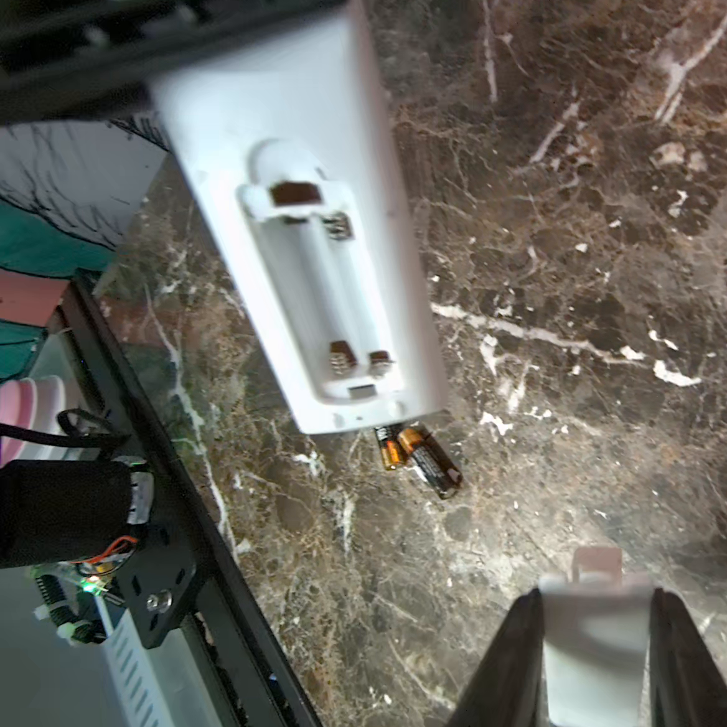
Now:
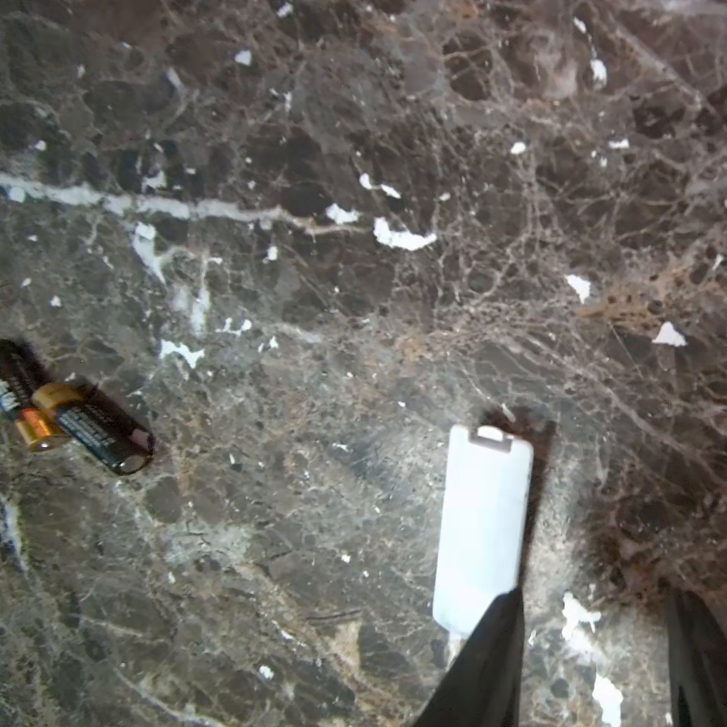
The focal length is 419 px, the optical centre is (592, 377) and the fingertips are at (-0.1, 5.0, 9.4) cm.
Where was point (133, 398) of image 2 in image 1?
[455, 447]
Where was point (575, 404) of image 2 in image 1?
out of view
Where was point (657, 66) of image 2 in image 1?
out of view
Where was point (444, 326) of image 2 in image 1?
[697, 443]
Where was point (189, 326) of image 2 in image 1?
[506, 406]
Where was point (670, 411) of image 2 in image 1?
out of view
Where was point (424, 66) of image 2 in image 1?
[708, 270]
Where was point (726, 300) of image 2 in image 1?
out of view
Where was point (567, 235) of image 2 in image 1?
out of view
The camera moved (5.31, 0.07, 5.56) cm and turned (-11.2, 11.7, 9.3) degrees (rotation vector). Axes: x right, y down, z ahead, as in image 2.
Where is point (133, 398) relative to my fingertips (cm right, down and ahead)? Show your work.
In image 1: (455, 447)
Lens distortion: small
With the camera's turn undone = (455, 447) rotated by (11.2, -11.7, -9.3) degrees = (364, 397)
Parallax in x = 364 - 133 = 231 px
Pixels from centre = 364 - 592 = -228 px
Depth = (focal length * move right - pixels from centre * move ahead) / parallax = (419 * 5.31 - (-228) * 5.56) / 231 = (2224.89 - (-1267.68)) / 231 = 3492.57 / 231 = 15.1 cm
Right of the camera = (x - centre x) * depth / focal length = (133 - 592) * 15.1 / 419 = -16.5 cm
Down from the camera = (y - centre y) * depth / focal length = (398 - 377) * 15.1 / 419 = 0.8 cm
From the fingertips = (right, down, depth) - fingertips = (-16.5, 0.8, 15.1) - (-0.1, 5.0, 9.4) = (-16.4, -4.2, 5.7) cm
Between the fingers? no
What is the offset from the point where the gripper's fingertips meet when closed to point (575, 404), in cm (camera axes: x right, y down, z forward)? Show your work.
In image 1: out of view, so can't triangulate
Depth by eye ~ 12.0 cm
Right of the camera = (x - centre x) * depth / focal length = (575 - 592) * 12.0 / 419 = -0.5 cm
Down from the camera = (y - centre y) * depth / focal length = (404 - 377) * 12.0 / 419 = 0.8 cm
From the fingertips = (right, down, depth) - fingertips = (-0.5, 0.8, 12.0) - (-0.1, 5.0, 9.4) = (-0.4, -4.2, 2.6) cm
Between the fingers? no
